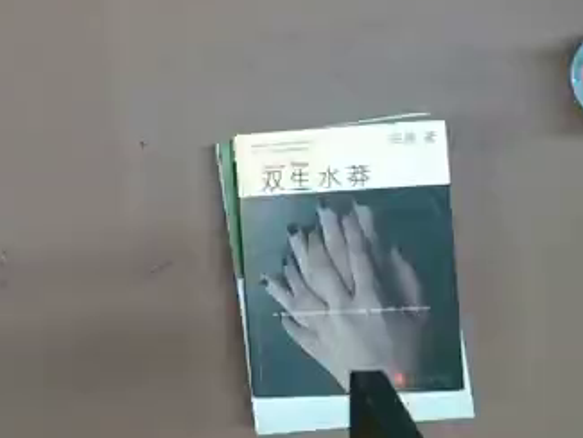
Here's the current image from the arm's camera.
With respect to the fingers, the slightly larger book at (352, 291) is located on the right.
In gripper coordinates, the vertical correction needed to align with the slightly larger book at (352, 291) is 0.115 m down.
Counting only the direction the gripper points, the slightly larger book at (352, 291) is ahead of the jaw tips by 0.380 m.
